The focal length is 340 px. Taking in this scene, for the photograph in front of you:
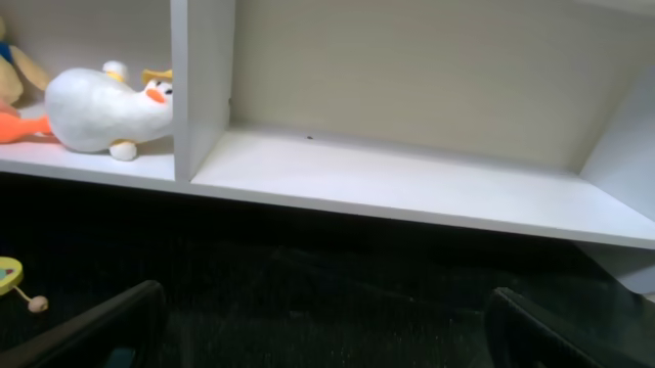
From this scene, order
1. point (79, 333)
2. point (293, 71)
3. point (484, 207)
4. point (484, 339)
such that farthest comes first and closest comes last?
point (293, 71)
point (484, 207)
point (484, 339)
point (79, 333)

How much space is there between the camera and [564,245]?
1.612 ft

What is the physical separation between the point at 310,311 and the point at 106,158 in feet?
0.80

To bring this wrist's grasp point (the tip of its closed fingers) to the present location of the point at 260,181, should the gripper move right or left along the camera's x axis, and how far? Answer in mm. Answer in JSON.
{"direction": "left", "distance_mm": 64}

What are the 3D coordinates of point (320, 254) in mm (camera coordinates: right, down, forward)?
(-6, 78, 389)

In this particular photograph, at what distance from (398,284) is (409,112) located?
257 mm

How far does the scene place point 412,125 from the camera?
1.657 ft

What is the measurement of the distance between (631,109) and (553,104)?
0.10 metres

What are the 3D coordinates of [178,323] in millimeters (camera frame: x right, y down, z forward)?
(-124, 115, 281)

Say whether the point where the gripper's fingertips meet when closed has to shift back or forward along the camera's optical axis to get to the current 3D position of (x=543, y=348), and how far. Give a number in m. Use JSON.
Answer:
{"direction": "back", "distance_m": 0.027}

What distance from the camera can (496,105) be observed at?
0.49 metres

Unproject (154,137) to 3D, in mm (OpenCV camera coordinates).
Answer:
(-172, -50, 335)

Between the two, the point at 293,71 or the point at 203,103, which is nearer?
the point at 203,103

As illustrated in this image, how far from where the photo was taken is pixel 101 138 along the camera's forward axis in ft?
1.04

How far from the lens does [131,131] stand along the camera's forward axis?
1.057 ft

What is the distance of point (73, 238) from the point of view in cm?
34.7

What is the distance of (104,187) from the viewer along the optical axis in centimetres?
43.7

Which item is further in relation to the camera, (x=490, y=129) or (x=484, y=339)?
(x=490, y=129)

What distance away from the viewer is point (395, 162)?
1.442ft

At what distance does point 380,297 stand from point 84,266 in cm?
29.0

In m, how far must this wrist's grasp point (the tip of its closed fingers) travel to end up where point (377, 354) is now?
0.22

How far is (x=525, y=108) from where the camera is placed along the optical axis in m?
0.50

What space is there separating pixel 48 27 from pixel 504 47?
594 millimetres

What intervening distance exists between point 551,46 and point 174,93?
486 millimetres

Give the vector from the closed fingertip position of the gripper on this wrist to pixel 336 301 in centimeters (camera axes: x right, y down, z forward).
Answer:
(1.0, 8.2, 23.1)

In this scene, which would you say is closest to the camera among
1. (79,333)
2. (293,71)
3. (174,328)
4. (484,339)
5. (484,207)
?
(79,333)
